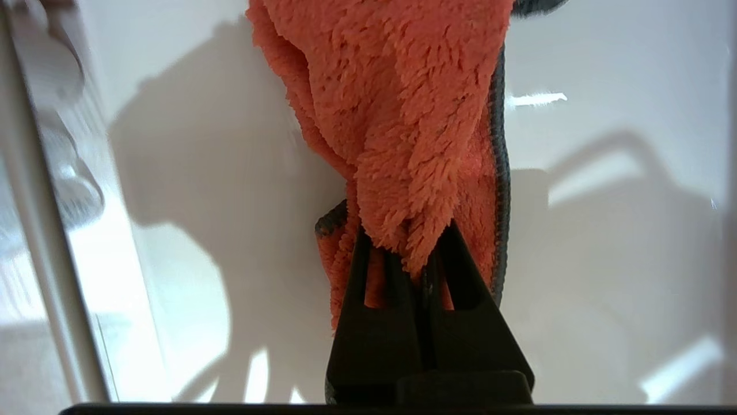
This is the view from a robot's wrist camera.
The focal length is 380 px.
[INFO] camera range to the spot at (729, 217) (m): 0.15
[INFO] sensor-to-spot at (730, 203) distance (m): 0.15
